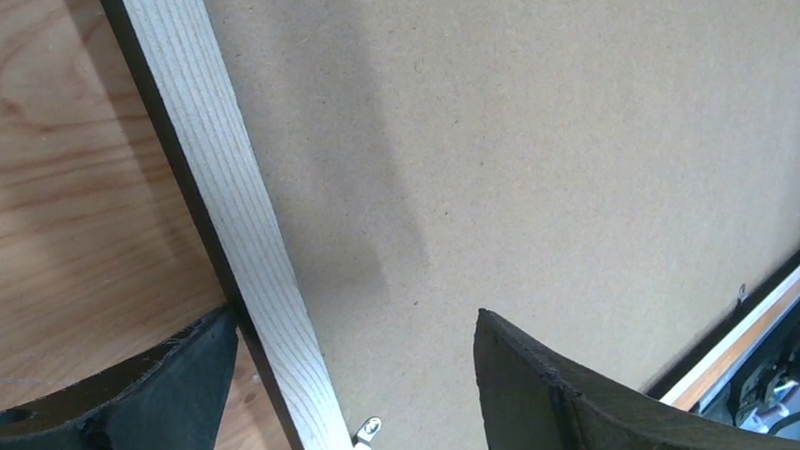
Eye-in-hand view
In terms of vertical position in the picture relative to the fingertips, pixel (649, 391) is further down.
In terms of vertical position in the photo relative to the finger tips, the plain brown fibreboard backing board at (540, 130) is further up.
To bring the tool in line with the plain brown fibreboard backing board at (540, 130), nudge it right.
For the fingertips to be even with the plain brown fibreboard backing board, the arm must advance 8 cm.
